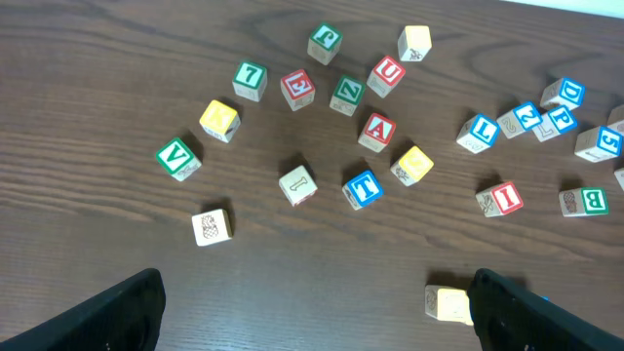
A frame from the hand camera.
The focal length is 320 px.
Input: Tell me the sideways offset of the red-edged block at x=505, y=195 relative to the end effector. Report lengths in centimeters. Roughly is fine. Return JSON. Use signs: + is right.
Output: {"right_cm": 21}
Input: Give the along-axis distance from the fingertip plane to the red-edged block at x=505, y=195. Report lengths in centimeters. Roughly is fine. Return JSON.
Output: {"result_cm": 23}
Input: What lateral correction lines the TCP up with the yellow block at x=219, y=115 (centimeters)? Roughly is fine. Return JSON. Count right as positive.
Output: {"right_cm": -10}
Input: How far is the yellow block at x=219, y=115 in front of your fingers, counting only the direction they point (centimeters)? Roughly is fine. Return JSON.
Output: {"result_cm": 26}
